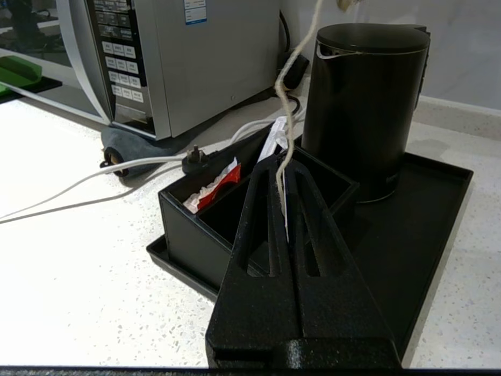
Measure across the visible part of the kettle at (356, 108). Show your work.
Actual size ≈ 11.5 cm
Endpoints: (308, 102), (412, 116)
Size in pixels = √((412 - 308)² + (116 - 102)²) = 105 px
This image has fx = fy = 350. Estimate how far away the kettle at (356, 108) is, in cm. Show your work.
Depth = focal length · actual size / size in pixels = 350 · 11.5 / 105 = 38.3 cm
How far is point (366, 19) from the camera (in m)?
0.595
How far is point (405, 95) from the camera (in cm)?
36.4
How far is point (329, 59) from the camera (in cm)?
35.0
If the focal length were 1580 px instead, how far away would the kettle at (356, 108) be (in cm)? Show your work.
Depth = focal length · actual size / size in pixels = 1580 · 11.5 / 105 = 173.0 cm
